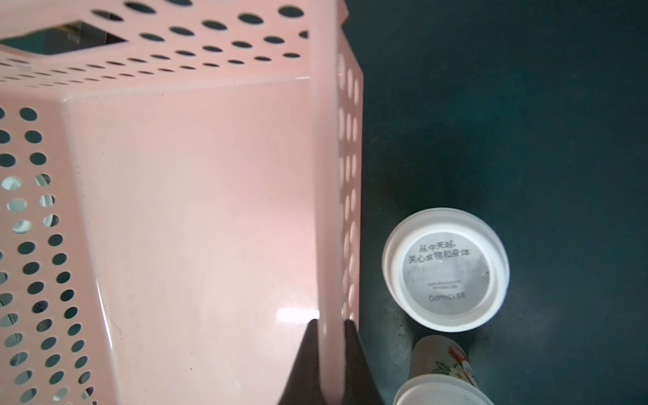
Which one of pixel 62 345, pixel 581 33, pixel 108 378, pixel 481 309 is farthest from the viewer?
pixel 108 378

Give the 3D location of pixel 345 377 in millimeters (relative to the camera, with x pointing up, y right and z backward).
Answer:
(-45, 6, -71)

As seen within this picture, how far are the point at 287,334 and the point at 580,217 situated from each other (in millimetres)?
230

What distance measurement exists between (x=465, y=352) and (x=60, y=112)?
0.374 metres

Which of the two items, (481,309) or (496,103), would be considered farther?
(496,103)

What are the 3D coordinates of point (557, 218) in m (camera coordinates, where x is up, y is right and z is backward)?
(-0.011, 0.180, -0.189)

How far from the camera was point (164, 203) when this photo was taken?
0.594ft

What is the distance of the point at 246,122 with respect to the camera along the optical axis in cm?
15.4

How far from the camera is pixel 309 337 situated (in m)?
0.084

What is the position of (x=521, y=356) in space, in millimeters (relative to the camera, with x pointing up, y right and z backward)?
(-120, 165, -209)

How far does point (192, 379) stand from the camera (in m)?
0.209

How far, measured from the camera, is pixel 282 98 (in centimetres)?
14.5

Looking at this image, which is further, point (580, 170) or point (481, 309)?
point (580, 170)

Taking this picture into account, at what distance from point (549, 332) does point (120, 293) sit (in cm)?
35.3

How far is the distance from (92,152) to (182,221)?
0.090 meters

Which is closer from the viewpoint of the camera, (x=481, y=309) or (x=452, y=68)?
(x=481, y=309)

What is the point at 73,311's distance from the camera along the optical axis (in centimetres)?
20.3

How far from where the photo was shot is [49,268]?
184mm

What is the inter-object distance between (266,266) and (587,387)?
0.263m

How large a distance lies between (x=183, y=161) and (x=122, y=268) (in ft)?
0.355

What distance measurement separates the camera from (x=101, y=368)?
224 mm

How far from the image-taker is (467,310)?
15.2cm

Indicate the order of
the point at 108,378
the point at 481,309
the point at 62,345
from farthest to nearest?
the point at 108,378 → the point at 62,345 → the point at 481,309
